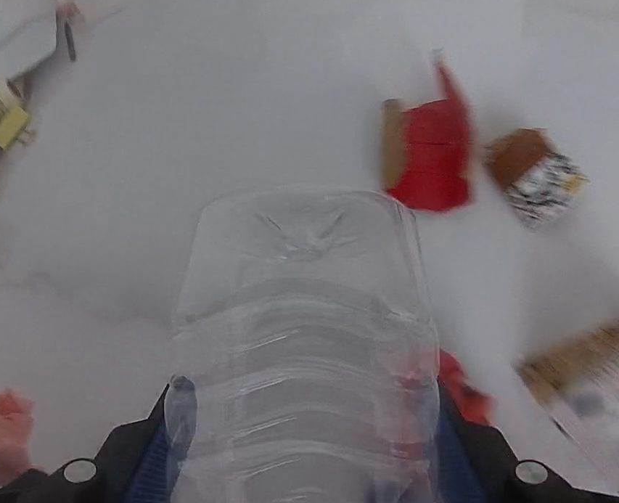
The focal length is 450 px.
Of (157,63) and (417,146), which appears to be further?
(157,63)

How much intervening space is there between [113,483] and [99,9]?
622 mm

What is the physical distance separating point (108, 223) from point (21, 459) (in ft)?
0.712

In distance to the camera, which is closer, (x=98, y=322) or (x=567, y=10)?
(x=98, y=322)

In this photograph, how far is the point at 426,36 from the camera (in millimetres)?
351

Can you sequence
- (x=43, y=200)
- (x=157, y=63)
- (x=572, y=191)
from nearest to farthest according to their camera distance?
(x=572, y=191), (x=43, y=200), (x=157, y=63)

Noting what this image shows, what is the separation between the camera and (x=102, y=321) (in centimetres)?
28.8

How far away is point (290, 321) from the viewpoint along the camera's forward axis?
144mm

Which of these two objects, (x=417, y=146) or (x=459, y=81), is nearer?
(x=417, y=146)

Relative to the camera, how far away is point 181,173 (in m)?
0.333

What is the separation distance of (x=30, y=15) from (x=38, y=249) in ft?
1.592

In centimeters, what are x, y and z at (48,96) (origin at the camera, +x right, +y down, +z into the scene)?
(-31.2, -19.0, 45.0)

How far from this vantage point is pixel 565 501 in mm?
61

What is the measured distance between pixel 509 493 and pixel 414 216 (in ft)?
0.716

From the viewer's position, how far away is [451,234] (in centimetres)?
26.4

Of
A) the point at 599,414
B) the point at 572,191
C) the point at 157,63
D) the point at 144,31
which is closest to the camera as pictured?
the point at 599,414

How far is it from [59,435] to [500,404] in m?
0.281

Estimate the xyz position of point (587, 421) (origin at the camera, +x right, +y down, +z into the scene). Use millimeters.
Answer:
(151, 90, 196)

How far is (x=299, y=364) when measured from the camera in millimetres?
139

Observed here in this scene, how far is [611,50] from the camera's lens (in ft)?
1.015

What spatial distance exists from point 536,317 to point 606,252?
0.222 feet

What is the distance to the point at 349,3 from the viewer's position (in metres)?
0.395

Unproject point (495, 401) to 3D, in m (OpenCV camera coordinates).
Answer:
(0.099, 0.078, 0.215)
